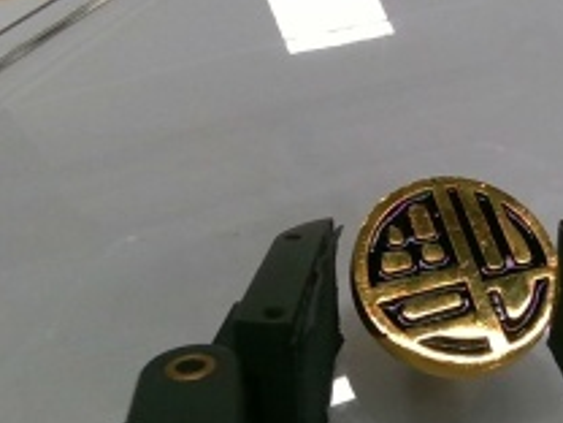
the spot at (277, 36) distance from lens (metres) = 0.168
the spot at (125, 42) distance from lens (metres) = 0.170
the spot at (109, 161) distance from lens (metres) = 0.151
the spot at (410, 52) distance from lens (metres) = 0.161
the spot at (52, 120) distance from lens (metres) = 0.158
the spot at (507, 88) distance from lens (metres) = 0.152
